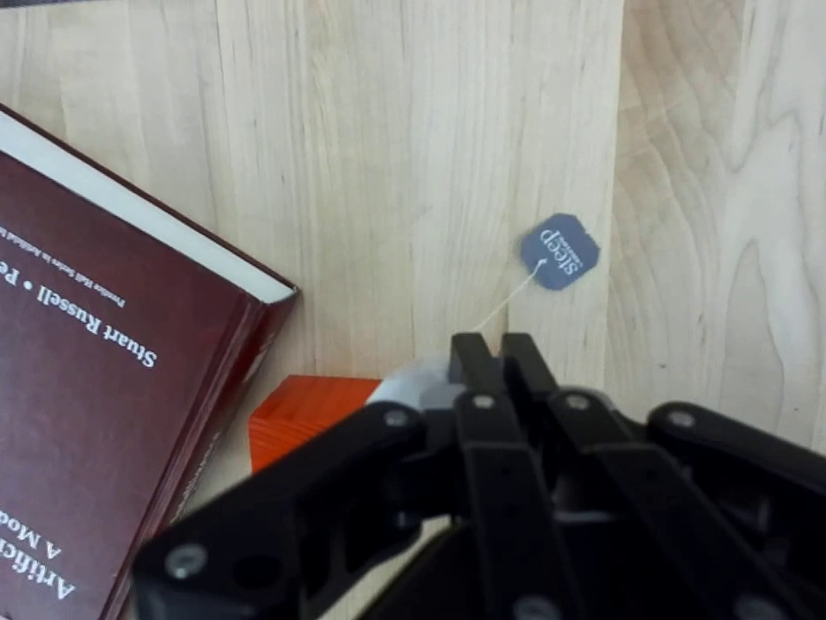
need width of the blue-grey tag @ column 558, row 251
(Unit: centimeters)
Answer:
2.9 cm
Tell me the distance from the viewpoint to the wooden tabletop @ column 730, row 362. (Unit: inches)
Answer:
10.5 in
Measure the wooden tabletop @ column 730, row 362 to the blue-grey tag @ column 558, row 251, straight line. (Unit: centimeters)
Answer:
8.6 cm
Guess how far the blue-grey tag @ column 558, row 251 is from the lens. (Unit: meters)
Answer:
0.270 m
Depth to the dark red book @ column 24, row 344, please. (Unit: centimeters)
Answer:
29.7 cm
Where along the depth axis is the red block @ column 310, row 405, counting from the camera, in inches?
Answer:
11.0 in
